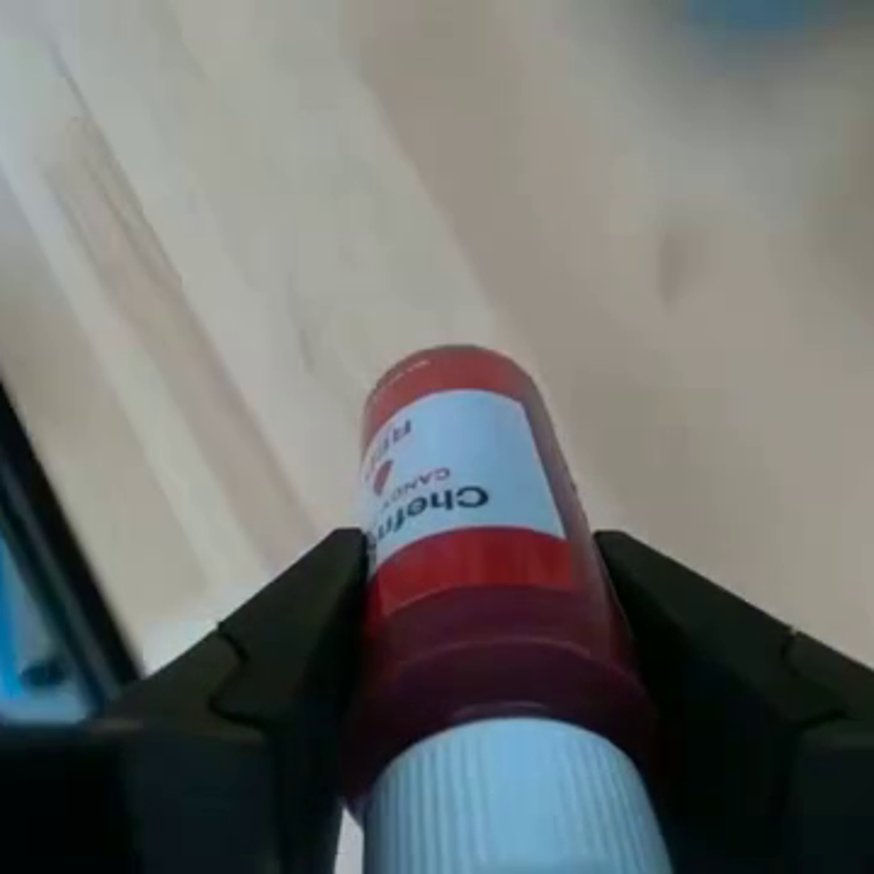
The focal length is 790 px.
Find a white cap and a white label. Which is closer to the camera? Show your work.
White cap: at (508, 797), depth ≈ 6.1 cm
White label: at (450, 464), depth ≈ 9.7 cm
Comparison: 6.1 < 9.7
Closer to the camera: white cap
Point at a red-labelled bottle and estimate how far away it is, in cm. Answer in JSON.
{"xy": [498, 744], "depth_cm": 6.5}
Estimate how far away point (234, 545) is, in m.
0.29
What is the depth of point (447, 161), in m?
0.25
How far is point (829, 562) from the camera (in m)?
0.22
